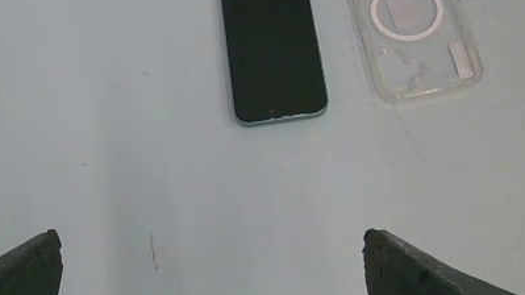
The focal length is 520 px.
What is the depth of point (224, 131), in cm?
39.4
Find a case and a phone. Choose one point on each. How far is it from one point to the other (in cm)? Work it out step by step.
Case: pixel (419, 48), depth ≈ 38.9 cm
Phone: pixel (278, 84), depth ≈ 38.9 cm
Gap in the image plane ≈ 11.1 cm
Depth gap = 38.9 − 38.9 = 0.0 cm
Total distance = √(gap in the image plane² + depth gap²) = √(11.1² + 0.0²) = 11.1 cm
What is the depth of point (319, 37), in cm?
40.3
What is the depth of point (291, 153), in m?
0.38
